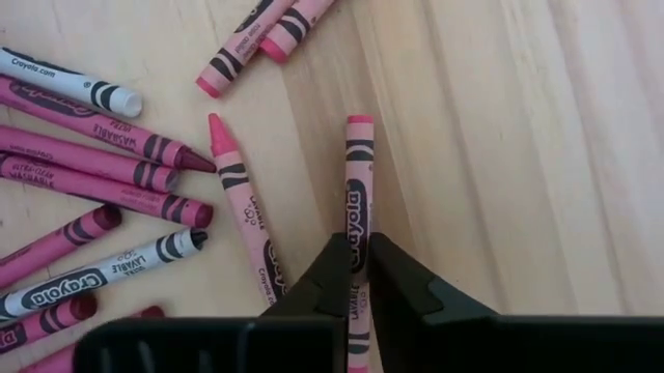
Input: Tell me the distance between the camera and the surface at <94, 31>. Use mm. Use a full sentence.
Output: The distance from the camera to the surface at <94, 31> is 108 millimeters.
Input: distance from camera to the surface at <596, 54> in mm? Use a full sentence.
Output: Along the camera's viewing axis, the surface at <596, 54> is 105 millimeters out.
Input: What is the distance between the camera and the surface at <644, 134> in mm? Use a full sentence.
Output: The z-distance from the camera to the surface at <644, 134> is 106 millimeters.
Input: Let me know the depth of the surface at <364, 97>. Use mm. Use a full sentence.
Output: In camera coordinates, the surface at <364, 97> has a depth of 107 millimeters.
